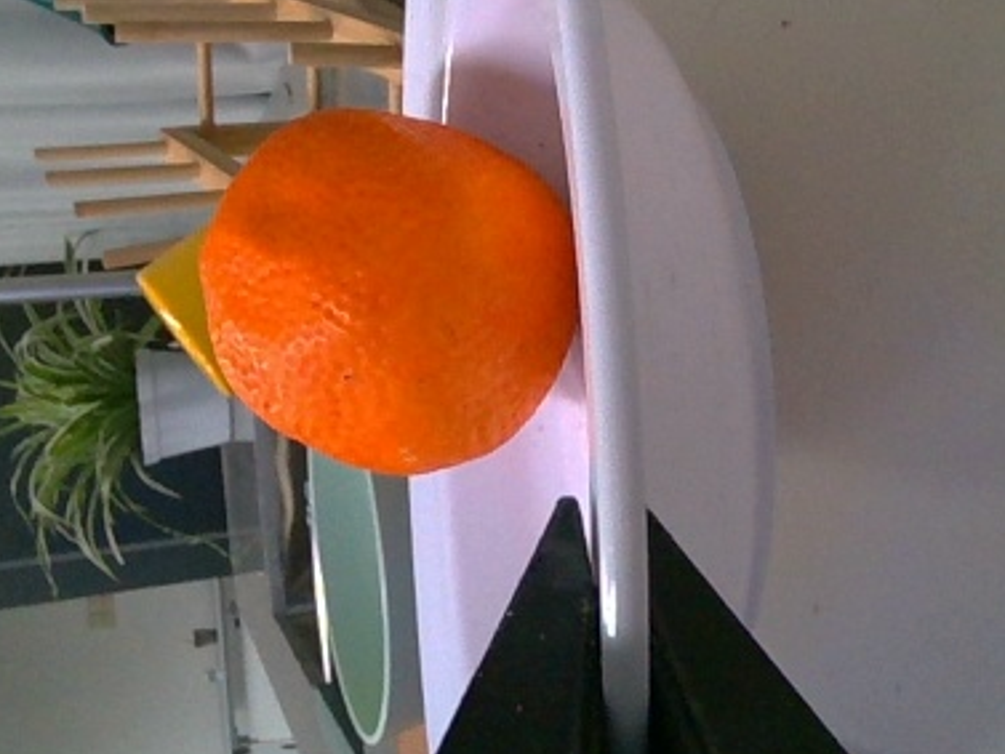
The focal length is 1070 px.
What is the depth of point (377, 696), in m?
0.35
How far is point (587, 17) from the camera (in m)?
0.08
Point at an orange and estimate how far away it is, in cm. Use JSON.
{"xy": [390, 262], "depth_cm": 15.5}
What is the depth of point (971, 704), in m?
0.14
